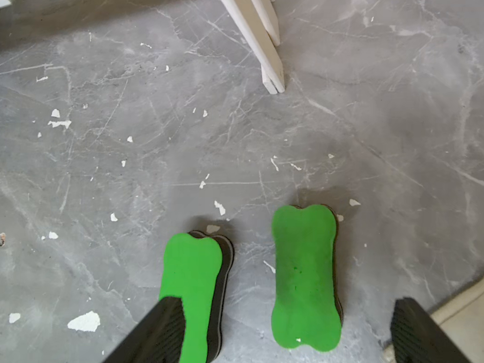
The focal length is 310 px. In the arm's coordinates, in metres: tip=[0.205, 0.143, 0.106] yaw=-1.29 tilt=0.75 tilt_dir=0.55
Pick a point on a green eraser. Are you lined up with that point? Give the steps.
Green eraser: pixel (307, 320)
Where the gripper would land if lowered straight down: (319, 273)
Offset right in the image ≈ -0.006 m
Offset up in the image ≈ -0.022 m
Image right, in the arm's axes = (cos(yaw), sin(yaw)) = (cos(-1.29), sin(-1.29)) = (0.277, -0.961)
Image up, in the arm's axes = (-sin(yaw), cos(yaw)) = (0.961, 0.277)
Move = offset right × image right + offset up × image up = -0.006 × (0.277, -0.961) + (-0.022) × (0.961, 0.277) = (-0.023, 0.000) m
Goal = tip + move = (0.205, 0.143) + (-0.023, 0.000) = (0.182, 0.143) m
Length of the move = √((-0.023)² + 0.000²) = 0.023 m
Lined up (within 0.02 m)? 0.023 ≥ 0.02, so no
